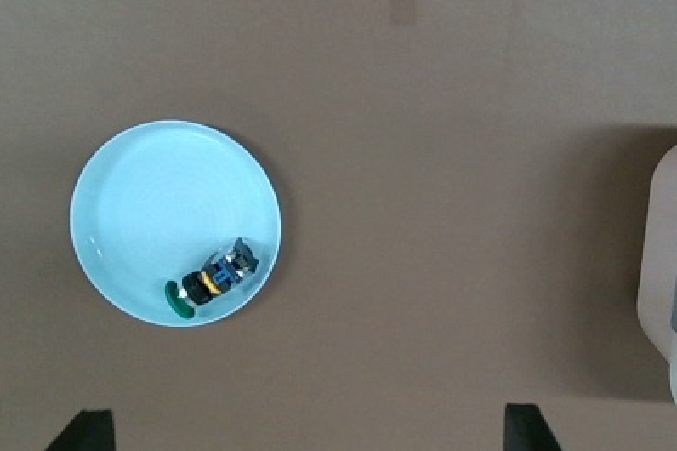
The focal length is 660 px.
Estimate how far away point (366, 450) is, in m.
0.62
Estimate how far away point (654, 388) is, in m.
0.61
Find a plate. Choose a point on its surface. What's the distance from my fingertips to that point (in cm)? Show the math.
Where the fingertips would meet: at (314, 420), depth ≈ 16.4 cm
Plate: at (170, 189), depth ≈ 58.5 cm
Forward = object depth − fingertip depth = 58.5 − 16.4 = 42.1 cm
Right of the fingertips ≈ -15.3 cm
Down from the fingertips ≈ -4.5 cm
Straight-line distance = √(forward² + right² + down²) = √(42.1² + (-15.3)² + (-4.5)²) = 45.0 cm
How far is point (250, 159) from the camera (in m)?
0.57
